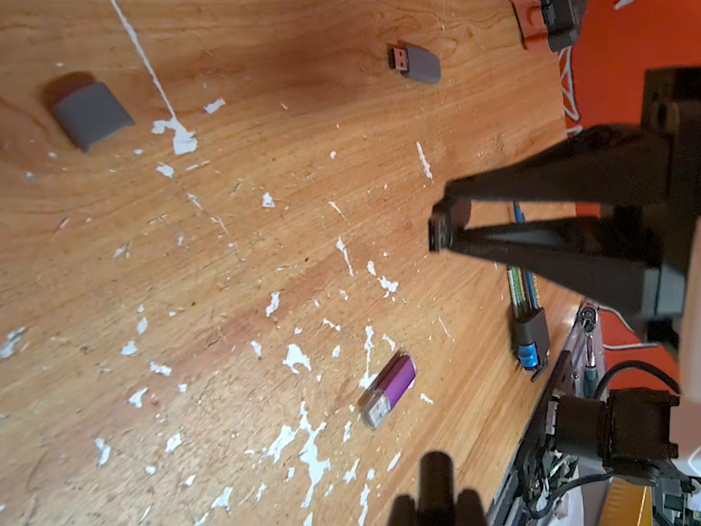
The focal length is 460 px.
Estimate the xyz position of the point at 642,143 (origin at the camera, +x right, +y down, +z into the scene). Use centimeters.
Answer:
(10.4, -4.0, 14.5)

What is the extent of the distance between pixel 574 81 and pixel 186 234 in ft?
2.132

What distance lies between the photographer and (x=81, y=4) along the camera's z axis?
0.556 feet

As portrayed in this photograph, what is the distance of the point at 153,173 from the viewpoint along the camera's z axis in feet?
0.610

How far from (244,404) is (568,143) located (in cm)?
17.0

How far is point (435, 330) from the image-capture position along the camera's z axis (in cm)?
33.3

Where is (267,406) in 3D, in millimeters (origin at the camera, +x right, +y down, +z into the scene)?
(-35, 61, 224)

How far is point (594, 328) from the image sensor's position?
0.640 metres

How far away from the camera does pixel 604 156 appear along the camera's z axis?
0.496 ft

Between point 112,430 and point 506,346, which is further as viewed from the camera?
point 506,346

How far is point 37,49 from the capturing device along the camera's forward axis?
0.530 ft

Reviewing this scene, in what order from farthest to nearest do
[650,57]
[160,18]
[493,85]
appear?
[650,57], [493,85], [160,18]

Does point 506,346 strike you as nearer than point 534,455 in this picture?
Yes

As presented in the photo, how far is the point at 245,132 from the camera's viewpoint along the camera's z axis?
0.215 meters

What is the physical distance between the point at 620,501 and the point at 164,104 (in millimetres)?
896

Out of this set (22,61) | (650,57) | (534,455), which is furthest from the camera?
(650,57)

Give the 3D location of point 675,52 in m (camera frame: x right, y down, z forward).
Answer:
(0.440, -0.268, 0.545)

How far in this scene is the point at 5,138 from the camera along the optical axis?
0.156 m

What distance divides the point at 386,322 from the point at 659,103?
0.615 feet

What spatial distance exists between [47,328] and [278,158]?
0.359 ft

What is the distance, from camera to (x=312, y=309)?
9.59 inches

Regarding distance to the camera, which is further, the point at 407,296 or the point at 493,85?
the point at 493,85

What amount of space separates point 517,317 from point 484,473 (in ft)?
0.458
